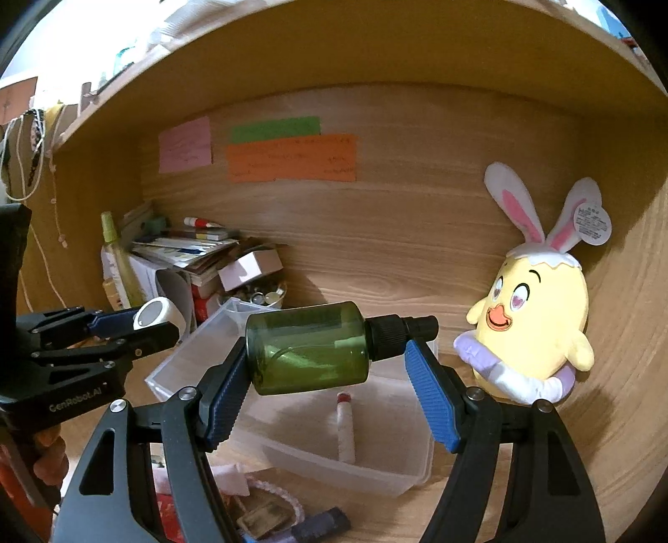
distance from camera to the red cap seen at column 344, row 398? Approx. 25.6 centimetres.
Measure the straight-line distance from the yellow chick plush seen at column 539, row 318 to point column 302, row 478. Approx. 27.1 centimetres.
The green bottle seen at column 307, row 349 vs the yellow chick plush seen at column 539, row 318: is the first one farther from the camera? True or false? False.
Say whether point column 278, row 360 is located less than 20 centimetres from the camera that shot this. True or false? True.
